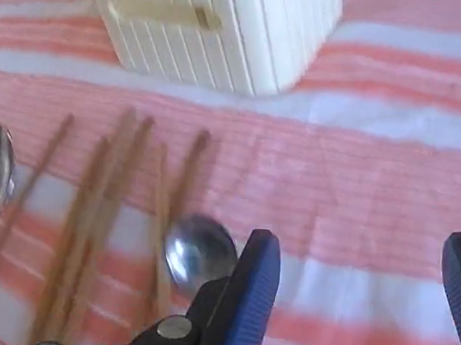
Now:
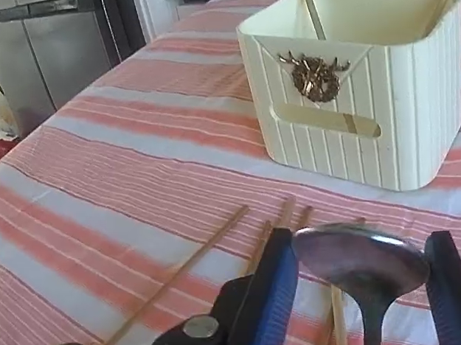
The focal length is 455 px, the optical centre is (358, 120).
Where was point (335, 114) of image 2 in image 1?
[171, 4]
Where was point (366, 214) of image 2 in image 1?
[212, 124]
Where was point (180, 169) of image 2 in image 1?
[32, 85]
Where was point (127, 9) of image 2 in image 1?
out of view
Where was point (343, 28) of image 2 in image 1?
out of view
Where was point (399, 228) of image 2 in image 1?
[248, 141]
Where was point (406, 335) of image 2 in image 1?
hidden
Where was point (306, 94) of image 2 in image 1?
out of view
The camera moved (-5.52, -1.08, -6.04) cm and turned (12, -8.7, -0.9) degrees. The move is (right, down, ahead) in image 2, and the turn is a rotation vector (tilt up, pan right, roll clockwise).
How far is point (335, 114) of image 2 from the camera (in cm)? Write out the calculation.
In image 1: (171, 4)
Lens distortion: too large to triangulate
Estimated depth: about 34.0 cm
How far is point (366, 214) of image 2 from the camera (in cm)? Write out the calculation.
In image 1: (212, 124)
Lens distortion: too large to triangulate
Estimated depth: about 33.6 cm
